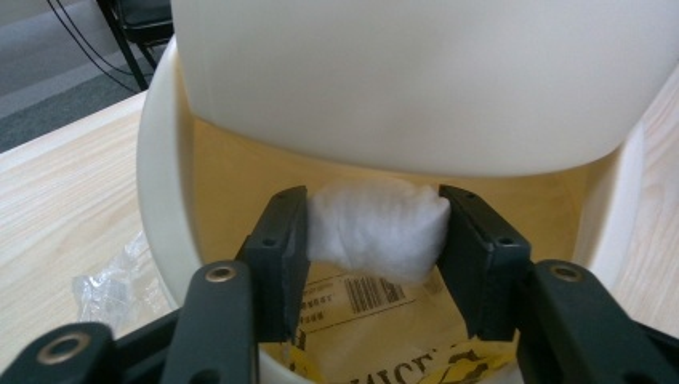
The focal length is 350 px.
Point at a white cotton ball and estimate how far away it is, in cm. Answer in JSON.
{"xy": [378, 218], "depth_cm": 9.3}
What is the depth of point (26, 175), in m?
0.26
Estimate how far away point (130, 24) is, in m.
0.77
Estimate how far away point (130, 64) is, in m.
0.88
